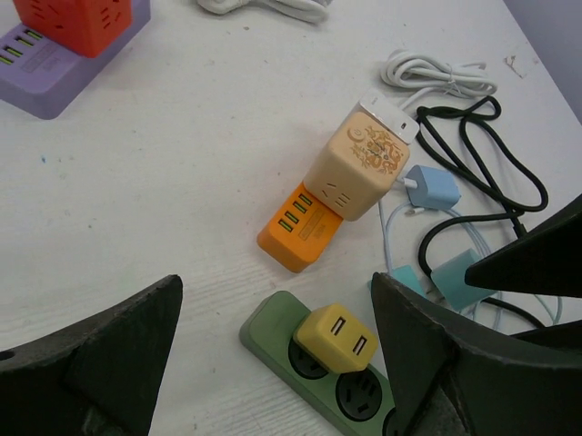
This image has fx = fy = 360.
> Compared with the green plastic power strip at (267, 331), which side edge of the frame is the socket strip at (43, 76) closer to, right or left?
Left.
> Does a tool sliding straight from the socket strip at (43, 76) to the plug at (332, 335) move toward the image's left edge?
No.
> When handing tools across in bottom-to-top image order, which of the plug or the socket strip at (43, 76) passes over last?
The socket strip.
